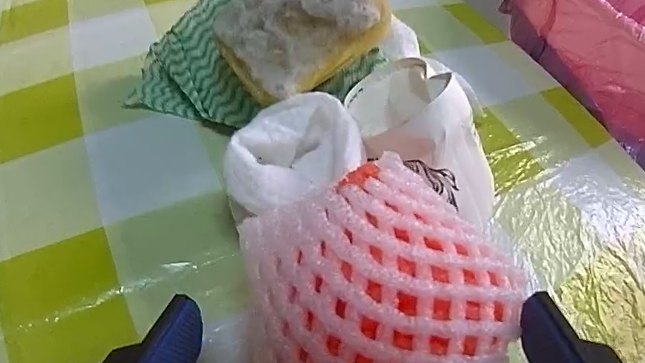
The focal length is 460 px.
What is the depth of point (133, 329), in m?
0.153
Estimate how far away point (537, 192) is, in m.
0.245
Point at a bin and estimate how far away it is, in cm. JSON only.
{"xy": [634, 55], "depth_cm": 27.6}
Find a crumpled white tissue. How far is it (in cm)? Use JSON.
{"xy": [289, 152], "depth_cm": 16.2}
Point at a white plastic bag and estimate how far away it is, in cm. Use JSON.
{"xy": [439, 129], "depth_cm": 16.9}
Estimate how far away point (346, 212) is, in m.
0.114
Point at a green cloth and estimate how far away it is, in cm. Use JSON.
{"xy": [192, 69], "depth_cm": 21.5}
